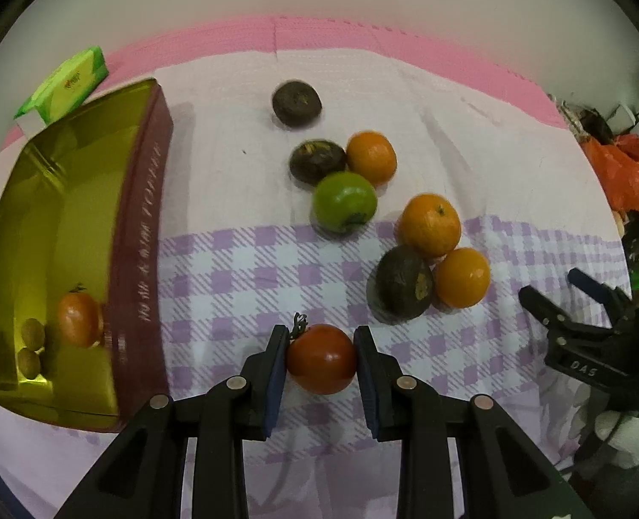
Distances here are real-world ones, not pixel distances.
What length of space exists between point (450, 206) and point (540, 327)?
0.451 feet

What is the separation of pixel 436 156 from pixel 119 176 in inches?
10.23

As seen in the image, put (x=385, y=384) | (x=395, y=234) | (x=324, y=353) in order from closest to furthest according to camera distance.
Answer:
(x=385, y=384)
(x=324, y=353)
(x=395, y=234)

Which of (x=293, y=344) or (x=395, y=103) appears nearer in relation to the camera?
(x=293, y=344)

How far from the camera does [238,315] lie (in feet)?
0.444

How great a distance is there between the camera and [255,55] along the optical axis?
228 millimetres

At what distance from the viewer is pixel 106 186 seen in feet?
0.491

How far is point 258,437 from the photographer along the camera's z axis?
6.4 centimetres

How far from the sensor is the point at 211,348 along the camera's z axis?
12.7 centimetres

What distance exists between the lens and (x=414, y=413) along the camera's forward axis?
61 mm

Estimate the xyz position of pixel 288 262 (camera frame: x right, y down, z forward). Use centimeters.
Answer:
(-1.8, 0.2, 14.9)

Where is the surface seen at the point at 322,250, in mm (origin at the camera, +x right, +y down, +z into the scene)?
(2, -5, 154)

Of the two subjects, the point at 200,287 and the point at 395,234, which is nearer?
the point at 200,287

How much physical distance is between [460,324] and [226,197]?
0.173 metres

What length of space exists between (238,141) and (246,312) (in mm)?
126

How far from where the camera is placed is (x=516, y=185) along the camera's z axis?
0.673 ft

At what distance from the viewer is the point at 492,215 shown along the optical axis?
170mm

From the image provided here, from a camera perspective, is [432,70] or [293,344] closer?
[293,344]

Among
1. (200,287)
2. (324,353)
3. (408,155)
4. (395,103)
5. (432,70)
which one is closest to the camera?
(324,353)

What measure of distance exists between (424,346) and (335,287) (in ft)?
0.214

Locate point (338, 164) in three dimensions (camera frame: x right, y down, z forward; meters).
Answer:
(0.011, -0.058, 0.152)

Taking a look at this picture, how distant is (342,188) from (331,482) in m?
0.164

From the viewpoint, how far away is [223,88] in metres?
0.200
